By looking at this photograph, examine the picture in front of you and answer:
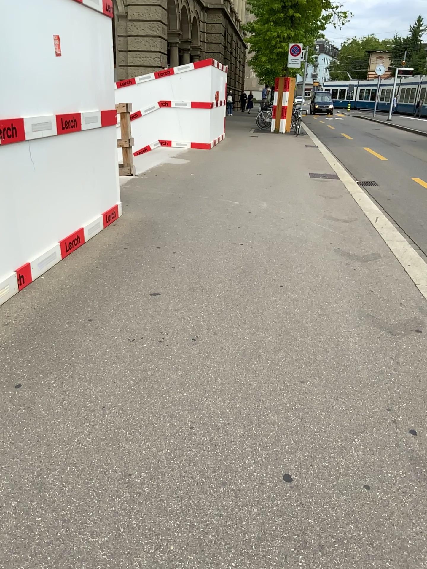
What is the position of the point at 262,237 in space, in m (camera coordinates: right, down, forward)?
(0.48, -0.45, 4.75)

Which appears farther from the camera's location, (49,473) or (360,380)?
(360,380)

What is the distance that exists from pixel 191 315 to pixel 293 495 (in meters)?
1.49

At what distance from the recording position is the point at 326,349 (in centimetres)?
277

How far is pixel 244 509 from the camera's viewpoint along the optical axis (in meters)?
1.67

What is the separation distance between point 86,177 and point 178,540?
3499 millimetres

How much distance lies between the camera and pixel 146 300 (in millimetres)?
3229

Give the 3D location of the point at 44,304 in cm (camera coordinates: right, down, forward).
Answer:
(-111, 14, 309)

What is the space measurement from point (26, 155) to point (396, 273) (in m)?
3.06

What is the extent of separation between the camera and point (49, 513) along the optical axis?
161cm

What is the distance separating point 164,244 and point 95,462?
2772 mm

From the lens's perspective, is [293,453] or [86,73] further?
[86,73]

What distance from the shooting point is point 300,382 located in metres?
2.44

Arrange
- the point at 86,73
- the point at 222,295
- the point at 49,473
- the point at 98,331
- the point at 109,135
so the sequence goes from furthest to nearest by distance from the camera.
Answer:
the point at 109,135 → the point at 86,73 → the point at 222,295 → the point at 98,331 → the point at 49,473

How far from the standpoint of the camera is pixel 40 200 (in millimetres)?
3486

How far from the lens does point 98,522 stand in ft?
5.20

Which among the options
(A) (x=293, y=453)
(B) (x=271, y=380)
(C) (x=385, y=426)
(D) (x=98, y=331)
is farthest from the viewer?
(D) (x=98, y=331)

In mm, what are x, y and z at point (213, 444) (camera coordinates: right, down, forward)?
(-4, 673, 1971)

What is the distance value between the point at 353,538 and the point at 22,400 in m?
1.50

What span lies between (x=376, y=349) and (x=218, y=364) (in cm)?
97

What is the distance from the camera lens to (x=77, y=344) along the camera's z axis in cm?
264

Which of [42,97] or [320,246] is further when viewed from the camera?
[320,246]

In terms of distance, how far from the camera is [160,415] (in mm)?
2125
